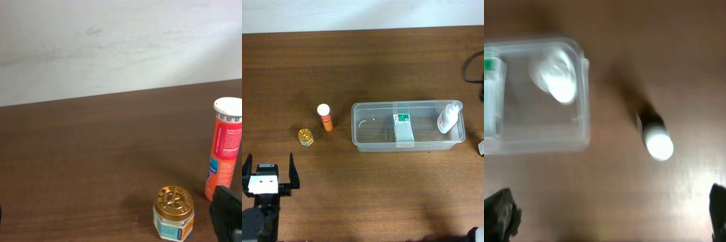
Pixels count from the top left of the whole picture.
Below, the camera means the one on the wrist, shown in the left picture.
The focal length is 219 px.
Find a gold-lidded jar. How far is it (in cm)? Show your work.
Position in the image: (173, 214)
Opposite edges: (153, 213), (194, 213)
Size in the image = 194 − 153 = 41 px
Real size ≈ 4.1 cm
Distance = focal length × real size / size in the image = 219 × 4.1 / 41 = 21.9 cm
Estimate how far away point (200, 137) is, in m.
0.400
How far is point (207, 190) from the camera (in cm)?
27.6
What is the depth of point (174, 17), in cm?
54.0
